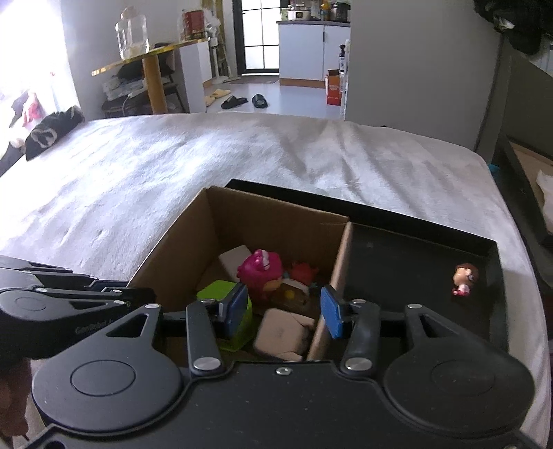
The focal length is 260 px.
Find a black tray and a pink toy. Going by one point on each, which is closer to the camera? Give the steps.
Black tray: at (404, 259), depth ≈ 30.6 cm
Pink toy: at (262, 271), depth ≈ 22.0 cm
Comparison: 22.0 < 30.6
Answer: pink toy
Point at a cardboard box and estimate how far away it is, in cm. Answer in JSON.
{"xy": [223, 219], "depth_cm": 27.8}
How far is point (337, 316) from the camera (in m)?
0.094
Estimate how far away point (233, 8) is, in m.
2.305
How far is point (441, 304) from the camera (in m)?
0.256
